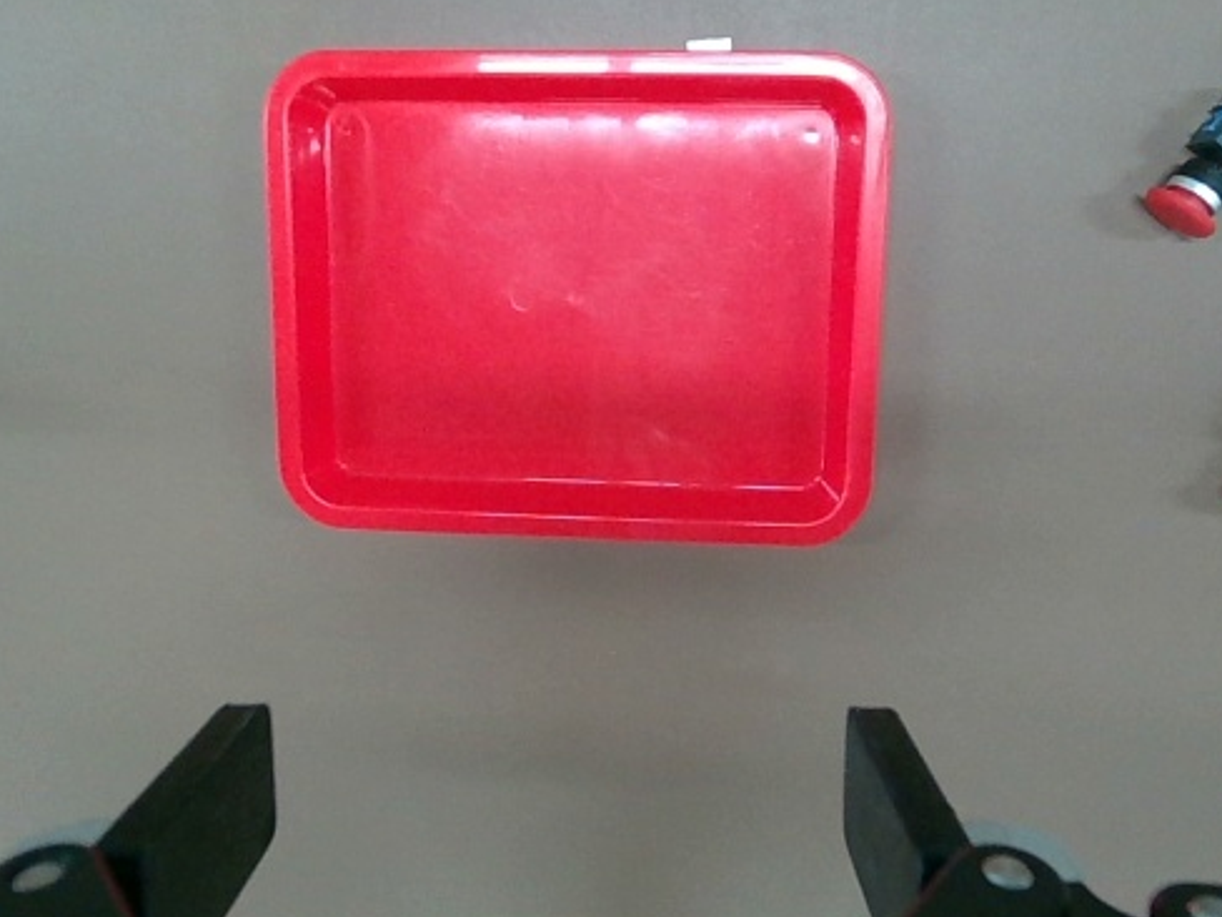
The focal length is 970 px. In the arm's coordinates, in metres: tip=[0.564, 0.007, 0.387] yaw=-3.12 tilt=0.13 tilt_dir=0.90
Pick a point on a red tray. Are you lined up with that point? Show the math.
Red tray: at (577, 289)
Going straight down, the gripper lands at: (666, 331)
Offset right in the picture: about -0.052 m
Offset up in the picture: about 0.026 m
Picture right, in the arm's axes = (cos(yaw), sin(yaw)) = (cos(-3.12), sin(-3.12)) = (-1.000, -0.022)
Picture up, in the arm's axes = (-sin(yaw), cos(yaw)) = (0.022, -1.000)
Move = offset right * picture right + offset up * picture up = -0.052 * (-1.000, -0.022) + 0.026 * (0.022, -1.000) = (0.053, -0.025) m
New position = tip + move = (0.564, 0.007) + (0.053, -0.025) = (0.617, -0.018) m
Distance to move = sqrt(0.053^2 + (-0.025)^2) = 0.059 m
Lined up (within 0.02 m)? 0.059 >= 0.02, so no
